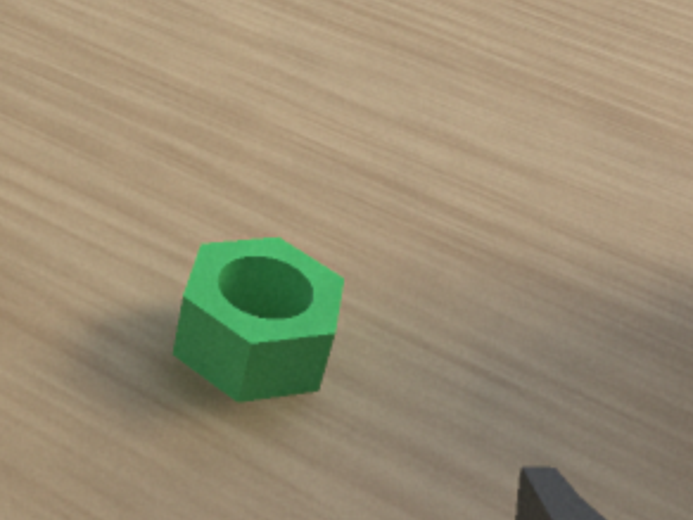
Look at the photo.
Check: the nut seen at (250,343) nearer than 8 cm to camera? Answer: no
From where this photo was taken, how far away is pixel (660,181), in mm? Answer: Maybe 279 mm.
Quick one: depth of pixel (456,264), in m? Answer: Close to 0.236 m.
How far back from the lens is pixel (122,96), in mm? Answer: I'd say 259 mm.
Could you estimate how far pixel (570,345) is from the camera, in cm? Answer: It's roughly 22.3 cm from the lens.
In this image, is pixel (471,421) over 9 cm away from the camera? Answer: yes
